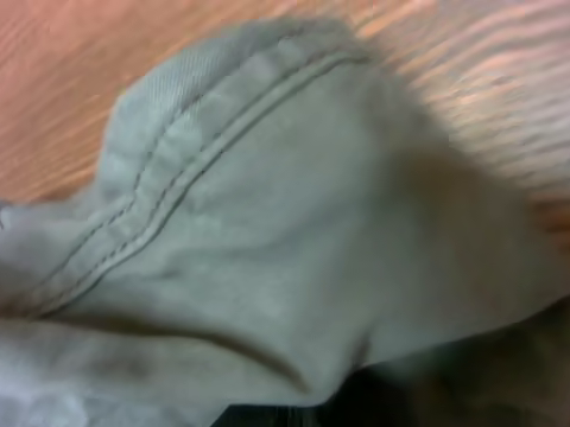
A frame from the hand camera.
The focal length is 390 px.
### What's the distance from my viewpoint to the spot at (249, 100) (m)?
0.116 m.

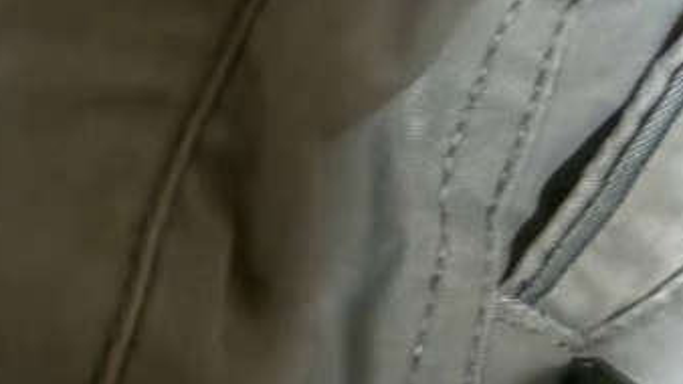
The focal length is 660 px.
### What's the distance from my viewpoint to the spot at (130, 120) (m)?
0.083 m.

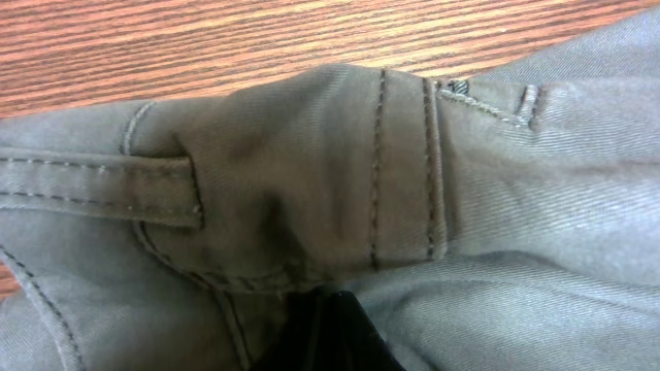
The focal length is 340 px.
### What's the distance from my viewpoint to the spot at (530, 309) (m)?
0.105 m.

